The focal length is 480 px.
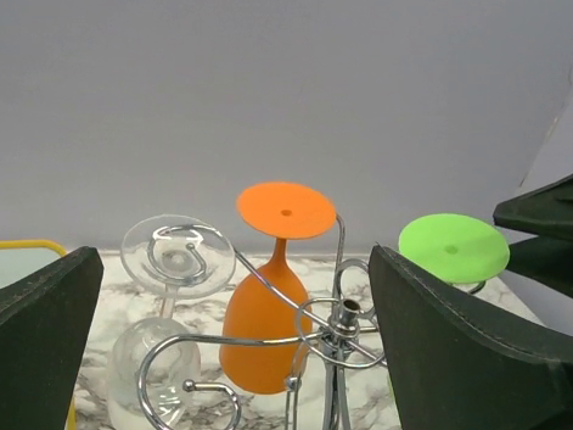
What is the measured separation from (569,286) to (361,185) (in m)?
0.57

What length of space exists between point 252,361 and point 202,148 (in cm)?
39.3

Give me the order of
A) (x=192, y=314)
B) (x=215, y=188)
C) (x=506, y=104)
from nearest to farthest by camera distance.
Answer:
(x=192, y=314) → (x=215, y=188) → (x=506, y=104)

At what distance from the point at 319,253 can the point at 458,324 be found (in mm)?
841

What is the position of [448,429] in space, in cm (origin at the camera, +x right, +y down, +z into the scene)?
(3.1, 4.1, 9.4)

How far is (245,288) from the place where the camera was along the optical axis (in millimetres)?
407

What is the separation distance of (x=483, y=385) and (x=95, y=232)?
0.76 m

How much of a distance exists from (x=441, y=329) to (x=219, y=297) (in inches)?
26.84

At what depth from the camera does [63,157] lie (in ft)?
2.20

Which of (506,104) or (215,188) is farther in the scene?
(506,104)

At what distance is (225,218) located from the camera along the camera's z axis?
821 mm

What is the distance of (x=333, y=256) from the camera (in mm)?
929

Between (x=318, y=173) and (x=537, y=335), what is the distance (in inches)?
29.46

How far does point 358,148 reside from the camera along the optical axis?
2.694 feet

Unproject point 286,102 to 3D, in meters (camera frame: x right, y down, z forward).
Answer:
(-0.001, -0.172, 0.728)

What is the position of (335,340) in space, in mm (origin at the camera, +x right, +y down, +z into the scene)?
(28, 73, 284)

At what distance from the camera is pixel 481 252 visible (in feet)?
1.12

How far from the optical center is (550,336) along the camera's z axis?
0.08 m

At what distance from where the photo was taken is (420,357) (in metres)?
0.11

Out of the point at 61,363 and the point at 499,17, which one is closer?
the point at 61,363

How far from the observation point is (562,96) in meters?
0.90

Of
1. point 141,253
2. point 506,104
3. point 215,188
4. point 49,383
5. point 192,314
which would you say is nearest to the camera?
point 49,383

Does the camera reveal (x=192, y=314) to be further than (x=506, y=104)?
No
